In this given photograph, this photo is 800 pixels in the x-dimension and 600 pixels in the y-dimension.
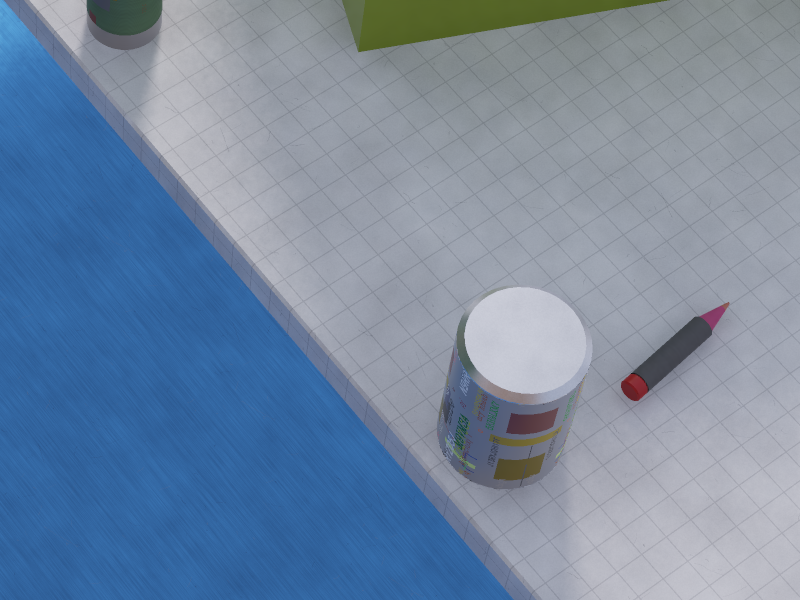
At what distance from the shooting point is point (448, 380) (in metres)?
1.526

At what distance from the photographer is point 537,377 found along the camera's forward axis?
1481 millimetres

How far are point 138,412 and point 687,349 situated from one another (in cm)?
76.2

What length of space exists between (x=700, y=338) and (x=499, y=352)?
0.179 metres

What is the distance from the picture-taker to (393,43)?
1716 mm

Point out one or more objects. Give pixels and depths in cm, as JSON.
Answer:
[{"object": "can", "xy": [513, 386], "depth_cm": 147.7}]

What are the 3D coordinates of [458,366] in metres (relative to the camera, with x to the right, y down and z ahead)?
(0.031, 0.036, 1.494)

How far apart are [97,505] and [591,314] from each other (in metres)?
0.707

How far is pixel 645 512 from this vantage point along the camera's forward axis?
5.152ft

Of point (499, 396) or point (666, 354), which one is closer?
point (499, 396)

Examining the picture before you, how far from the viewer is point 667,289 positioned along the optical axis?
1.647 metres

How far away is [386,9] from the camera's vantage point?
5.518ft

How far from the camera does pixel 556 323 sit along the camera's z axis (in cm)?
150.0

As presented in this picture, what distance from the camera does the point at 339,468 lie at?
2.261 metres

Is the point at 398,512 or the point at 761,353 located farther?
the point at 398,512

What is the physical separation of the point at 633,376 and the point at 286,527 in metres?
0.685

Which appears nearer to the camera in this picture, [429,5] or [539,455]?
[539,455]

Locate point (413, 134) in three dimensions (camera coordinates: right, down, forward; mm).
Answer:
(8, -100, 1686)
